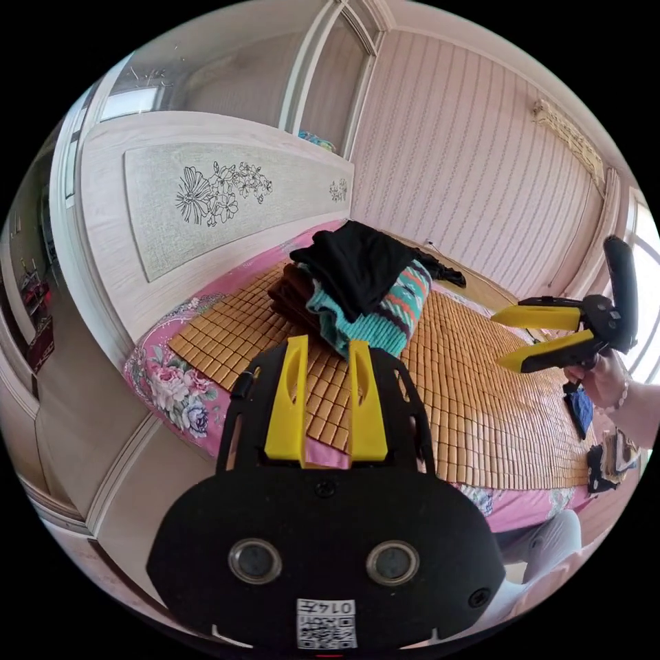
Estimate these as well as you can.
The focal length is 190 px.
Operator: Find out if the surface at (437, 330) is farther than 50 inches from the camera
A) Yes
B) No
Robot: B
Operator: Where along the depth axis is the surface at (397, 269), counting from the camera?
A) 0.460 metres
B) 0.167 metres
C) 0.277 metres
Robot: A
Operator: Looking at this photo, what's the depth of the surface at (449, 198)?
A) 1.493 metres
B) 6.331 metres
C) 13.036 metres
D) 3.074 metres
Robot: A
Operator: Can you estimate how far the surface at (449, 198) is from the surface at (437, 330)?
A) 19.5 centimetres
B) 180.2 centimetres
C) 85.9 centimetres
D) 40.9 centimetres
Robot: B
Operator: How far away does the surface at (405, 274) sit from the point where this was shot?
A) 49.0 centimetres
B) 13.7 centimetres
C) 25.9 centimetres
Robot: A
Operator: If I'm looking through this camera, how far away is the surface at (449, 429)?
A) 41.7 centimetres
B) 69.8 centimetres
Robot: A
